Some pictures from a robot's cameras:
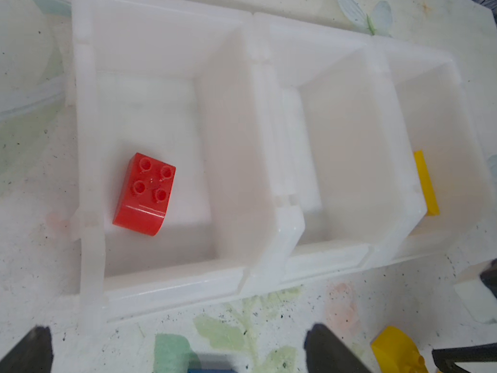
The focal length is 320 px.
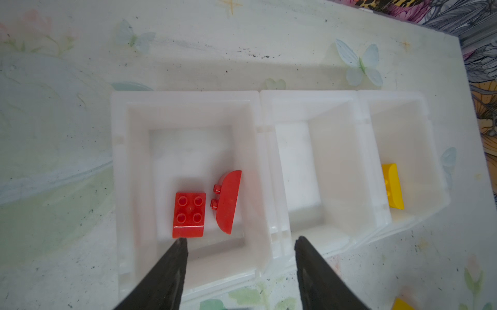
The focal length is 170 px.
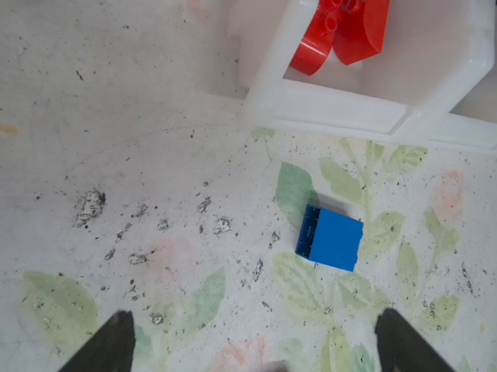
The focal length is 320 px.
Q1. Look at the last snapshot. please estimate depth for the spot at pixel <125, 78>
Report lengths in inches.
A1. 6.2

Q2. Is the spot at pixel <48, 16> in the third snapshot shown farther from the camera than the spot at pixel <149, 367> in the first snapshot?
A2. no

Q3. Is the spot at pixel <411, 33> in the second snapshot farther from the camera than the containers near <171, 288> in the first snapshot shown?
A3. yes

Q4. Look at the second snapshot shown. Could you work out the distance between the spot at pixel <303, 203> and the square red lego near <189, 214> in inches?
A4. 6.0

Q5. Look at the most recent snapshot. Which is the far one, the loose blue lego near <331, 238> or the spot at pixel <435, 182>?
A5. spot at pixel <435, 182>

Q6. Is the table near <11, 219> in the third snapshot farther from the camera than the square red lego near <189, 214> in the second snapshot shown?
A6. no

